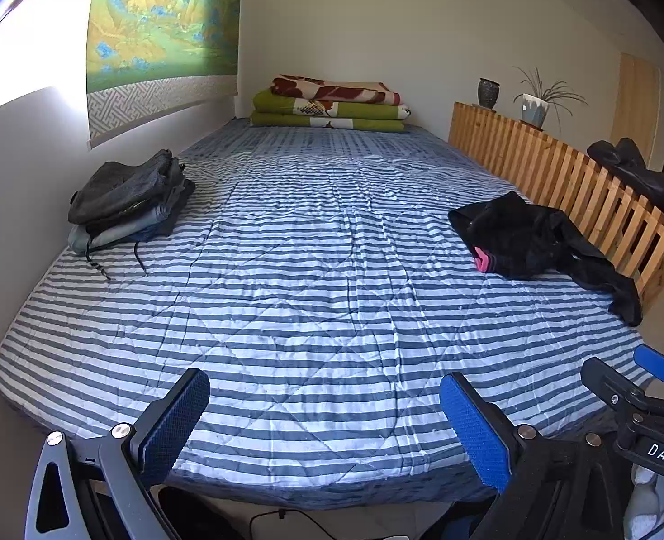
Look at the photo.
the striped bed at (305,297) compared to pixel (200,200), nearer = the striped bed at (305,297)
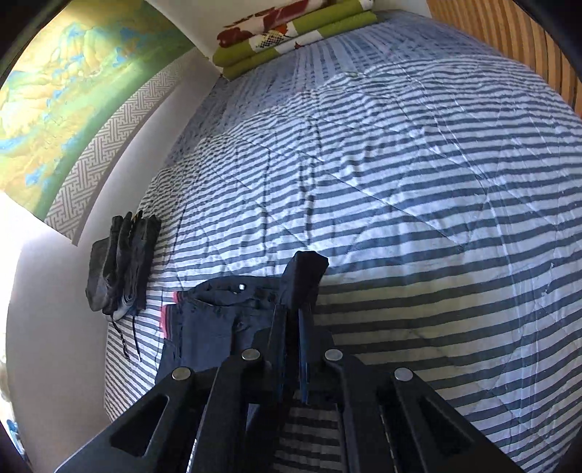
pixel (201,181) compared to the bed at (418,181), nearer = the bed at (418,181)
